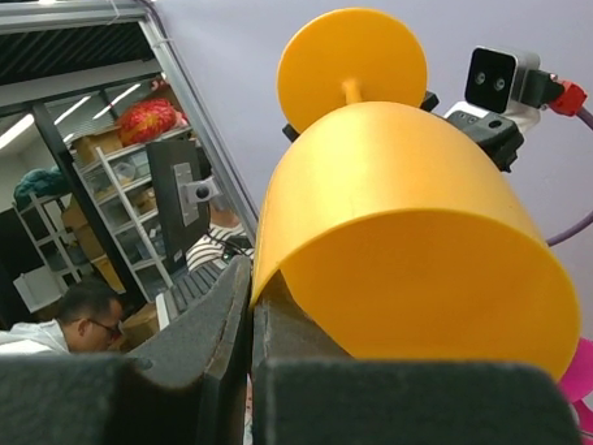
**Question:** Depth reading at the spot at pixel (146, 296)? Answer in centimetres.
**Answer:** 446 centimeters

**Question:** Depth of the spot at pixel (31, 176) from the viewer? Answer in centimetres.
**Answer:** 439 centimeters

**Question:** Report the depth value at the spot at pixel (113, 51). Answer in centimetres.
**Answer:** 457 centimeters

**Question:** The spot at pixel (454, 14) and the spot at pixel (346, 432): which is further from the camera?
**Answer:** the spot at pixel (454, 14)

